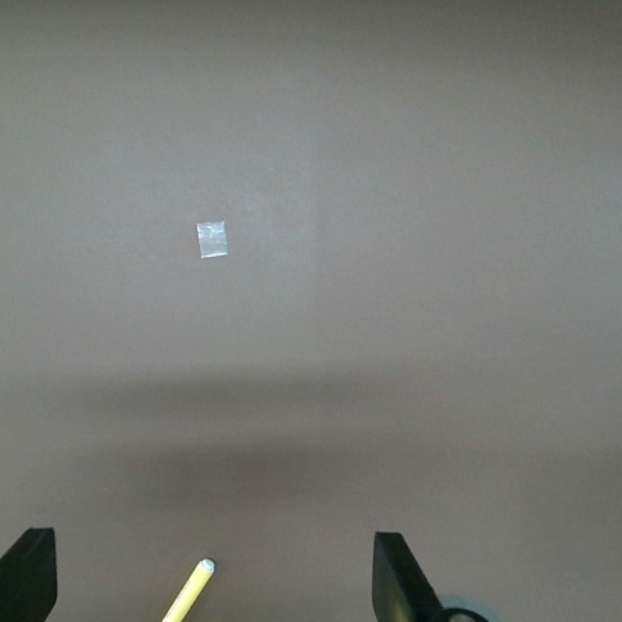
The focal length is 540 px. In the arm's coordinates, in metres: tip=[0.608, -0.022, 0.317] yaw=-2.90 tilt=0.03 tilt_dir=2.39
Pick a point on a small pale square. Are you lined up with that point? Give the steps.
Small pale square: pixel (213, 240)
Spot straight below the gripper: (232, 366)
Offset right in the picture: about -0.013 m
Offset up in the picture: about 0.112 m
Picture right, in the arm's axes = (cos(yaw), sin(yaw)) = (cos(-2.90), sin(-2.90)) = (-0.971, -0.239)
Picture up, in the arm's axes = (-sin(yaw), cos(yaw)) = (0.239, -0.971)
Move = offset right * picture right + offset up * picture up = -0.013 * (-0.971, -0.239) + 0.112 * (0.239, -0.971) = (0.039, -0.106) m
Goal = tip + move = (0.608, -0.022) + (0.039, -0.106) = (0.647, -0.128) m
Length of the move = sqrt(0.039^2 + (-0.106)^2) = 0.113 m
Lined up (within 0.02 m)? 0.113 >= 0.02, so no
